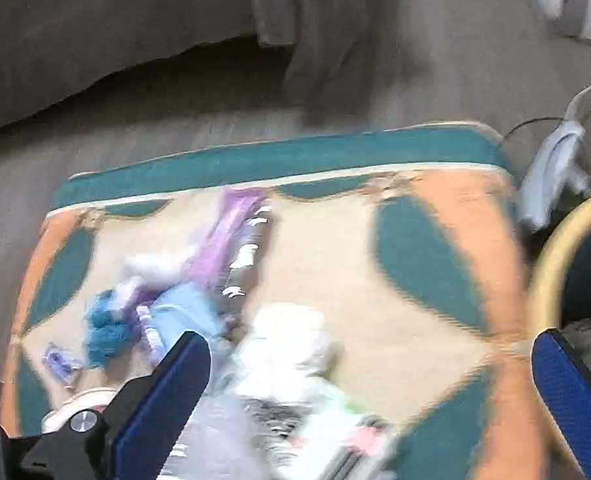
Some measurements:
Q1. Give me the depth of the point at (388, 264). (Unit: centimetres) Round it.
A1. 30 cm or so.

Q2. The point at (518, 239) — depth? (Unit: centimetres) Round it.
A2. Roughly 28 cm.

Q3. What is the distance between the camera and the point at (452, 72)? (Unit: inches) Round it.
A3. Estimated at 29 in.

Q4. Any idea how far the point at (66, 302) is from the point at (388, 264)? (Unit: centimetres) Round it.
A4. About 33 cm apart.

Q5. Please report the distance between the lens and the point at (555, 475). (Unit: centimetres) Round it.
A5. 19 cm, roughly.

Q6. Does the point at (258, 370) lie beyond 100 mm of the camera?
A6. yes

